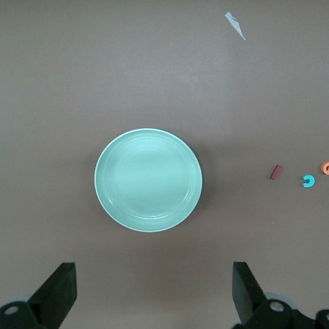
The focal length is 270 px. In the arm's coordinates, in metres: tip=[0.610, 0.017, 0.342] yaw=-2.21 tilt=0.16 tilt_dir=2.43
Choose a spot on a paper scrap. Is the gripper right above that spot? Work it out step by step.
Paper scrap: pixel (236, 25)
Where the gripper would land: (168, 155)
Gap right in the image: about 0.122 m
Gap up in the image: about 0.224 m
Image right, in the arm's axes = (cos(yaw), sin(yaw)) = (cos(-2.21), sin(-2.21)) = (-0.597, -0.803)
Image up, in the arm's axes = (-sin(yaw), cos(yaw)) = (0.803, -0.597)
Move = gap right * image right + gap up * image up = 0.122 * (-0.597, -0.803) + 0.224 * (0.803, -0.597) = (0.107, -0.232) m
Goal = tip + move = (0.610, 0.017) + (0.107, -0.232) = (0.717, -0.215) m
Distance to move = sqrt(0.107^2 + (-0.232)^2) = 0.255 m
Lined up (within 0.02 m)? 0.255 >= 0.02, so no
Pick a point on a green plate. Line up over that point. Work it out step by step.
Green plate: pixel (149, 179)
Where the gripper would land: (168, 155)
Gap right in the image: about -0.038 m
Gap up in the image: about -0.046 m
Image right, in the arm's axes = (cos(yaw), sin(yaw)) = (cos(-2.21), sin(-2.21)) = (-0.597, -0.803)
Image up, in the arm's axes = (-sin(yaw), cos(yaw)) = (0.803, -0.597)
Move = gap right * image right + gap up * image up = -0.038 * (-0.597, -0.803) + (-0.046) * (0.803, -0.597) = (-0.014, 0.058) m
Goal = tip + move = (0.610, 0.017) + (-0.014, 0.058) = (0.596, 0.075) m
Distance to move = sqrt((-0.014)^2 + 0.058^2) = 0.060 m
Already lined up (within 0.02 m)? 0.060 >= 0.02, so no
